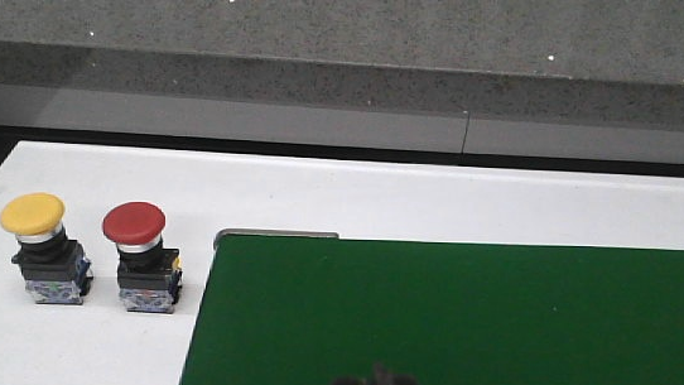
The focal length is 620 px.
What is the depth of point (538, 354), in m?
0.34
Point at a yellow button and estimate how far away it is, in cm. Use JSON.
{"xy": [32, 213], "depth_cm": 40.0}
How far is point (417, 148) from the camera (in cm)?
57.8
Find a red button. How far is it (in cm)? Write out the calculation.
Position in the image: (133, 221)
Edges: (102, 223), (164, 223)
Size in pixels = 164 - 102 = 62 px
Real size ≈ 3.8 cm
Depth = focal length * real size / size in pixels = 620 * 3.8 / 62 = 38.0 cm
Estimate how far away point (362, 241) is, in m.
0.41
